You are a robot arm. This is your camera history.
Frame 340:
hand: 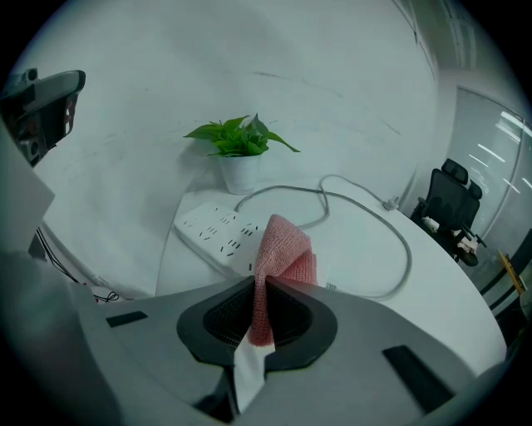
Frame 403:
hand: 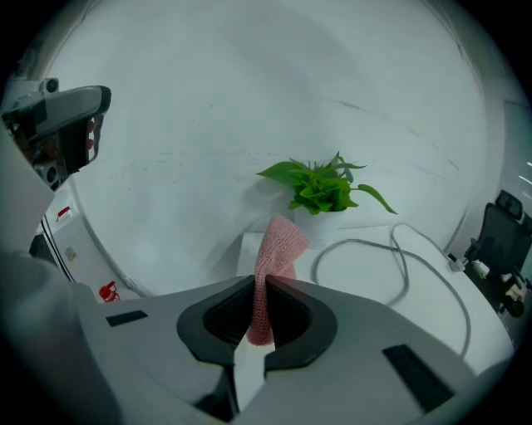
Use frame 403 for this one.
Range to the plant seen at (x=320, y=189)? Somewhere near 7.5 inches.
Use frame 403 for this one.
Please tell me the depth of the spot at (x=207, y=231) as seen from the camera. I'd estimate 13.0 inches.
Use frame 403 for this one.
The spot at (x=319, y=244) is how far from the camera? Approximately 9.9 inches.
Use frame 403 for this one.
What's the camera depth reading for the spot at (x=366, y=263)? Maybe 8.3 inches.
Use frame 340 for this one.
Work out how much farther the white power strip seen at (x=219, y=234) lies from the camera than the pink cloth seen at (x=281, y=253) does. 2.6 inches farther.
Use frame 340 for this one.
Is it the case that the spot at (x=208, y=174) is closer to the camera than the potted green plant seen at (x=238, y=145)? no
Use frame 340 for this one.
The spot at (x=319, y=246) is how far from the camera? Around 7.6 inches.
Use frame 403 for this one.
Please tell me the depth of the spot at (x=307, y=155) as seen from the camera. The depth is 10.2 inches.
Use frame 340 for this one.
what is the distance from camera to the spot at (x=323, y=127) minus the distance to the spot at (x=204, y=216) The gap is 6.9 inches.
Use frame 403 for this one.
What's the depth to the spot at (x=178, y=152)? Around 9.5 inches.
